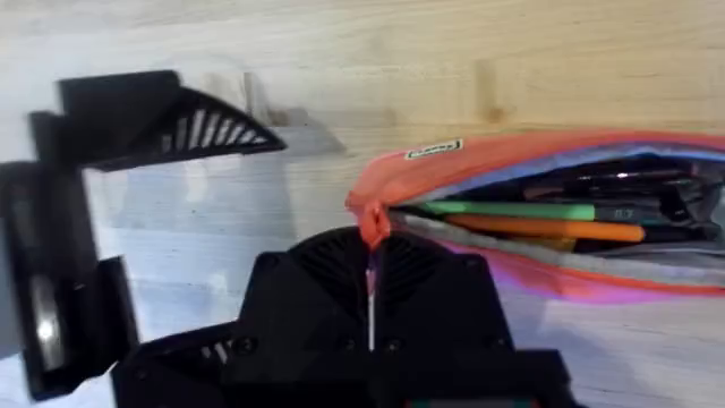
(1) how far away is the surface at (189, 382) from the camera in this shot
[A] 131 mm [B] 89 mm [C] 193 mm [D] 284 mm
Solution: [C]
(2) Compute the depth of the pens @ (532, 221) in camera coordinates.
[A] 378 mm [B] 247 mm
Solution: [B]
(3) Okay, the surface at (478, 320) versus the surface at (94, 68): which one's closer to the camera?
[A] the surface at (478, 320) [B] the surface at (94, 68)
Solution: [A]
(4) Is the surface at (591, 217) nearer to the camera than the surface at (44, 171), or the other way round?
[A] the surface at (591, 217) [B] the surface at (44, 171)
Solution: [B]
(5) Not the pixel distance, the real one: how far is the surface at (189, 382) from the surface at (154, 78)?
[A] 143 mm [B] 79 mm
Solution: [A]
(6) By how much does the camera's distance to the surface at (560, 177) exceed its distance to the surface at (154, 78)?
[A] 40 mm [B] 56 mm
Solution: [B]
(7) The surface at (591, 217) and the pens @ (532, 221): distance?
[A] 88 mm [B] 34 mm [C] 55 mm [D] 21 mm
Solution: [B]
